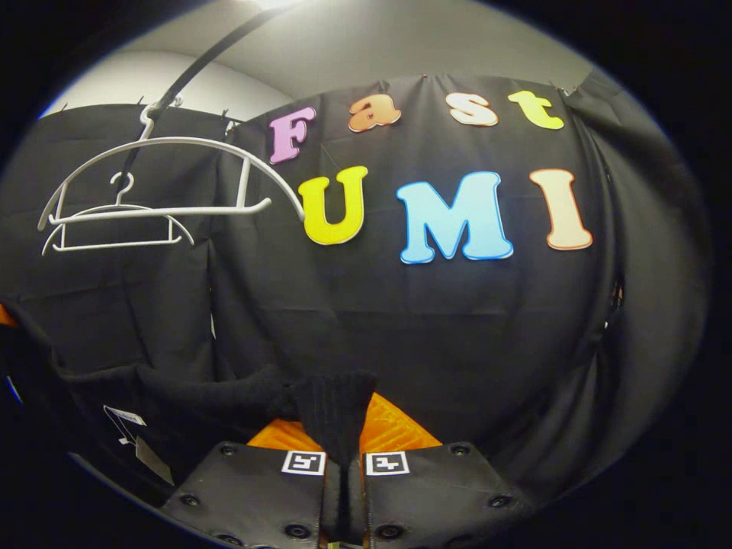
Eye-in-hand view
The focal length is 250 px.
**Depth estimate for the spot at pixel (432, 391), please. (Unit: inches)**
around 27in

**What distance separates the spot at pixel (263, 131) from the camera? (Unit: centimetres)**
around 104cm

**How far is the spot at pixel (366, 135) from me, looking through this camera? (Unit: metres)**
around 0.82m

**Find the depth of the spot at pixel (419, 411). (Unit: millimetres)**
around 706mm

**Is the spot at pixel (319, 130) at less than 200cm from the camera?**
yes

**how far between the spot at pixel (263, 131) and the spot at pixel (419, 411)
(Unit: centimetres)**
around 166cm

